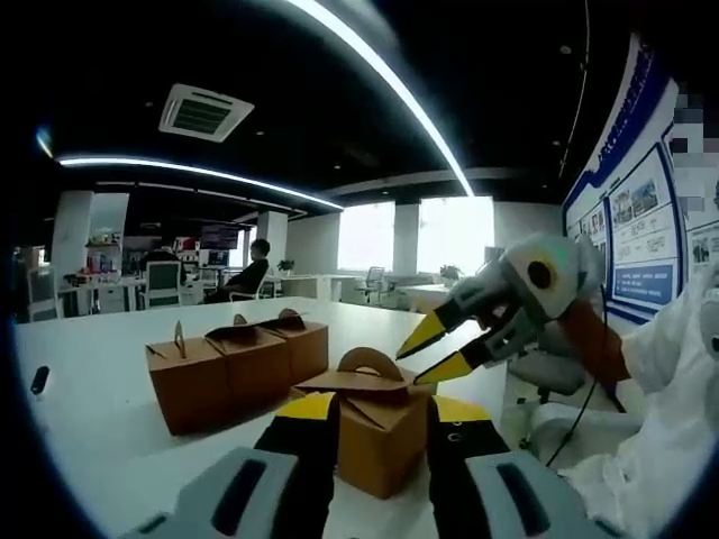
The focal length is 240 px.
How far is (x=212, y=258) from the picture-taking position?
2.831 metres

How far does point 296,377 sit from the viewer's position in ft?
1.072

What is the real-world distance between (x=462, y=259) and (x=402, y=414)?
180.78 inches

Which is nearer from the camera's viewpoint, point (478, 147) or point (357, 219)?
point (478, 147)

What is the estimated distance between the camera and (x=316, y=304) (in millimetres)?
1091

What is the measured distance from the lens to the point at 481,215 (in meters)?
4.177

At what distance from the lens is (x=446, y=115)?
2.099m

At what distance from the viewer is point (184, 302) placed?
7.013ft

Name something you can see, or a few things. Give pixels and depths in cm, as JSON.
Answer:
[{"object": "paper box", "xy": [380, 432], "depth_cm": 13.3}]

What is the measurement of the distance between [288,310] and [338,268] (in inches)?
211.83

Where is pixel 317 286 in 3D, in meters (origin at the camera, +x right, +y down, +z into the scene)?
(-1.026, -0.018, 4.065)

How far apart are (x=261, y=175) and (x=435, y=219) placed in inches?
139.92

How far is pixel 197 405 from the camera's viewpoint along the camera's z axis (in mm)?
184

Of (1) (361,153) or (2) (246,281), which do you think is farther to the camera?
(1) (361,153)

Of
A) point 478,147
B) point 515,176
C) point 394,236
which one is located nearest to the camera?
point 478,147

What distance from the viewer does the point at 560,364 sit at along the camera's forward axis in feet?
3.362

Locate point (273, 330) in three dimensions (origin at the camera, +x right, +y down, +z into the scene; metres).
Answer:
(-0.160, 0.067, 0.341)

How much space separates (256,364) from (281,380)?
0.050 meters
